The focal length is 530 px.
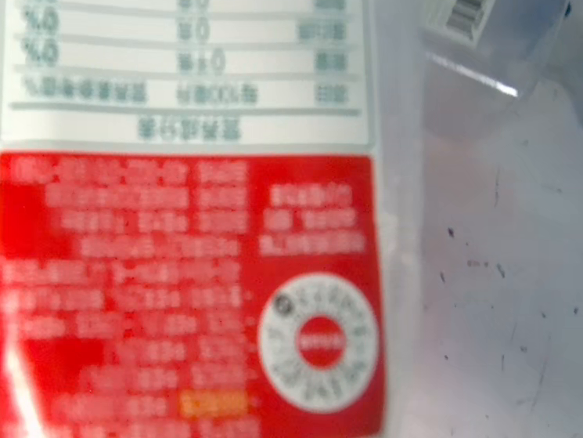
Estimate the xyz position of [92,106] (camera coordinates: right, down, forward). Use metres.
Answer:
(-0.024, -0.013, 0.061)

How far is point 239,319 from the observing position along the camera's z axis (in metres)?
0.064

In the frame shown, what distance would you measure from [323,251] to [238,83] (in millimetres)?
23

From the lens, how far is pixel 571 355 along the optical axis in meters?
0.267

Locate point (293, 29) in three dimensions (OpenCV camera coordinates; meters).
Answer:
(0.000, -0.023, 0.071)

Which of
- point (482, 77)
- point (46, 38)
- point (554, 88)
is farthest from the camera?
point (554, 88)

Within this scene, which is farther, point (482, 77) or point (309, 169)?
point (482, 77)

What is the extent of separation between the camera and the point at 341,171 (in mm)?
72

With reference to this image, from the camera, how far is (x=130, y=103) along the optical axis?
0.063 m

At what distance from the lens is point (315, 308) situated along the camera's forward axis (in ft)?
0.224

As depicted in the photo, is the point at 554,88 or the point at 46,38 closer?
the point at 46,38

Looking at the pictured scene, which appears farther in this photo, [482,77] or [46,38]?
[482,77]

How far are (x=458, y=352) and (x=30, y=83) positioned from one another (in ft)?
0.772

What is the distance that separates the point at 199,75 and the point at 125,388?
0.037m

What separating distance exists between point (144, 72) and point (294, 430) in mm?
45

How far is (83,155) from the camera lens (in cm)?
6.0

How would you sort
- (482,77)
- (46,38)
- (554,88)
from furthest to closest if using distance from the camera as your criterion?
(554,88) > (482,77) > (46,38)

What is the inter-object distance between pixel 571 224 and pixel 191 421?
0.259 meters

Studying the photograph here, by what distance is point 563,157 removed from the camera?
287 millimetres

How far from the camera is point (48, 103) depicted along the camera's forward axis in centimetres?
5.9

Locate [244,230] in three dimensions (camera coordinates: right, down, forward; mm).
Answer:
(-6, 1, 66)

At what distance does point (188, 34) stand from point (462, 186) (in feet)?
0.750

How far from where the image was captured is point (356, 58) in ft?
0.245
